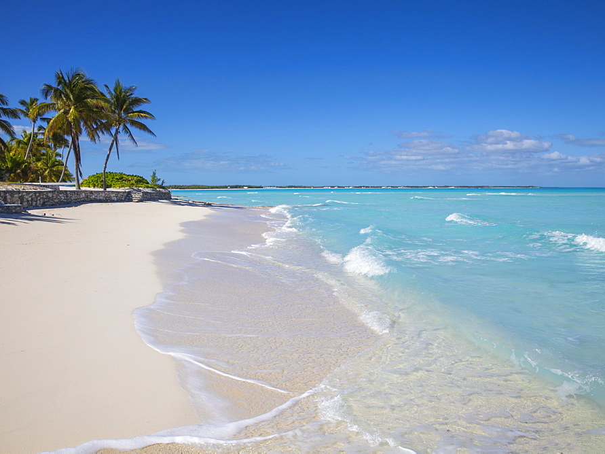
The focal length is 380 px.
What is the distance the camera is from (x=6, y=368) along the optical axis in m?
3.19

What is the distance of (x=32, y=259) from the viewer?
714 centimetres

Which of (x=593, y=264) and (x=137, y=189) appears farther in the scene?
(x=137, y=189)

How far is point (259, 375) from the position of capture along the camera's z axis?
3522 mm

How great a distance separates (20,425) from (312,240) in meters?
11.3

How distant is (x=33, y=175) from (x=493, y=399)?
40048 millimetres

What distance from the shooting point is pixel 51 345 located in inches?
145

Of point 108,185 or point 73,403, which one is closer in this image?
point 73,403

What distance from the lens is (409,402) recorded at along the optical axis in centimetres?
317

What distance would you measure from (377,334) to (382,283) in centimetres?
271

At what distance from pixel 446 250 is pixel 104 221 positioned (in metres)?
12.5

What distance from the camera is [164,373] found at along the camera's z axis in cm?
339

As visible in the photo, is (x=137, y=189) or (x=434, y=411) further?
(x=137, y=189)

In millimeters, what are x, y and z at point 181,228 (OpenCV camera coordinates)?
(-4781, 70, 14964)

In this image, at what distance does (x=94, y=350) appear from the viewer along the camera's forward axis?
3.69 meters

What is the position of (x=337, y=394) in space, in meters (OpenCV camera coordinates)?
(0.30, 1.45, 3.25)

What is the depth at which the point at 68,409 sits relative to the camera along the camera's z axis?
271cm

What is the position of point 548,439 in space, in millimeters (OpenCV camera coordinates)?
(1819, 1570, 2766)

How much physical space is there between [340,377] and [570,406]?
6.48 feet

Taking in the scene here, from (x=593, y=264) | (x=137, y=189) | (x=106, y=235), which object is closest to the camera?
(x=593, y=264)

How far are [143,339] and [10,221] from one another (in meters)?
10.6

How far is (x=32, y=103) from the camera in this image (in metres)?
38.5

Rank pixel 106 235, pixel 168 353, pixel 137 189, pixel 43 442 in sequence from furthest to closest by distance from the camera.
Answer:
pixel 137 189
pixel 106 235
pixel 168 353
pixel 43 442
